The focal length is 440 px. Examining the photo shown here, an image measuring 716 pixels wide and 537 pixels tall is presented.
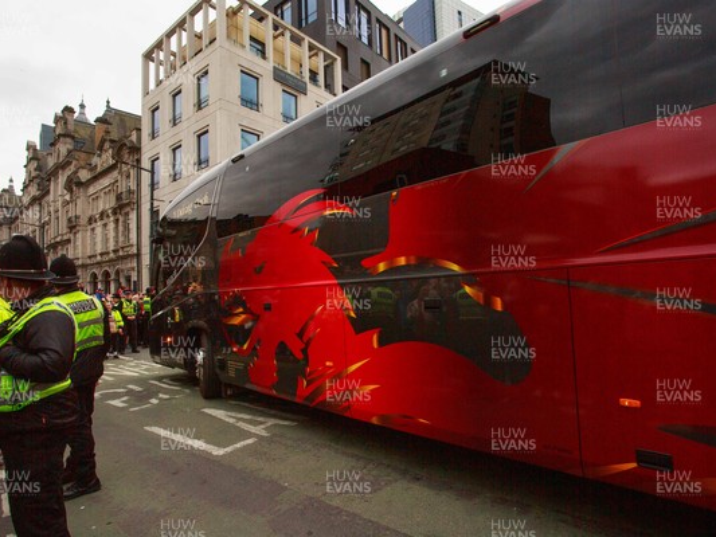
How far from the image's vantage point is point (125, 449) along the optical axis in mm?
4907

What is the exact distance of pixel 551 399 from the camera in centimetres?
289

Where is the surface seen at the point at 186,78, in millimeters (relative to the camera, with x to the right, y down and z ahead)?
(-10046, -11117, 25595)

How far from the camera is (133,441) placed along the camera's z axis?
518 centimetres

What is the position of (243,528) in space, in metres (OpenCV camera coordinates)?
(-0.81, 1.84, 3.10)

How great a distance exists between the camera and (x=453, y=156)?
352cm

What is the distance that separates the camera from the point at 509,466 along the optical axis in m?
4.01

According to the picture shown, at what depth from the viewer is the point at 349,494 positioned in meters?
3.56

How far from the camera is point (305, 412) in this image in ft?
20.0

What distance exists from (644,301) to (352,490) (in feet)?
8.58

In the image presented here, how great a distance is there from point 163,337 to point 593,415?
7659mm

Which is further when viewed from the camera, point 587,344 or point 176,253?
point 176,253

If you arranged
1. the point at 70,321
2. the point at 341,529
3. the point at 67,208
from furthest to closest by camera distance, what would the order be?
the point at 67,208 → the point at 341,529 → the point at 70,321

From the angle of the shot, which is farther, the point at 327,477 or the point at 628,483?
the point at 327,477

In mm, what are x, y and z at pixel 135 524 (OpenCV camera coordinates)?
(-1669, 1916, 3279)

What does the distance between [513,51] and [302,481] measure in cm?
389

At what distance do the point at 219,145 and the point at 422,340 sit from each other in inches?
869

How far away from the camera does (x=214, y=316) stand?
6.72 meters

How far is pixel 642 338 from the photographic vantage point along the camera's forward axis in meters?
2.54

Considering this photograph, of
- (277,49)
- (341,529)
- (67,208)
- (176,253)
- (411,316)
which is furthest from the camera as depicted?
(67,208)

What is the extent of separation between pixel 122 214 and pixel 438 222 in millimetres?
33981

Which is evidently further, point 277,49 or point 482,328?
point 277,49

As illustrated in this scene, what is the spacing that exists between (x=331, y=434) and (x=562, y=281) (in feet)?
11.1
